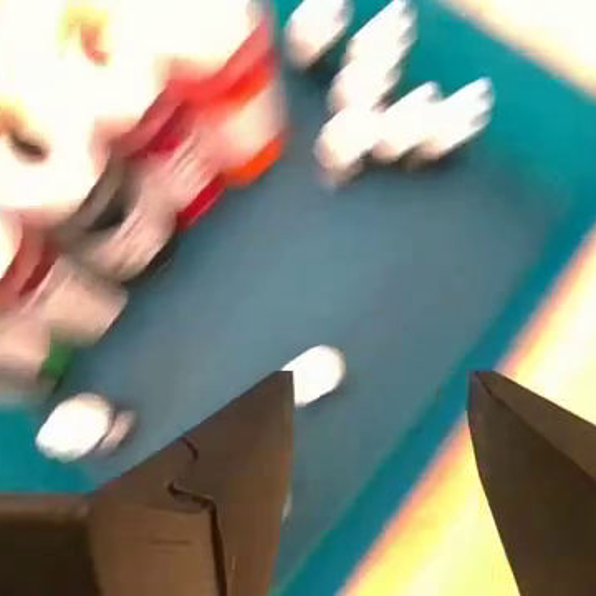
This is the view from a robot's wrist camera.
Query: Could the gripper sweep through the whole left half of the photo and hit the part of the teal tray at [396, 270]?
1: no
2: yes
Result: 1
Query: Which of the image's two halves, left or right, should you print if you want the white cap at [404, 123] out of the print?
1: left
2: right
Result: 1
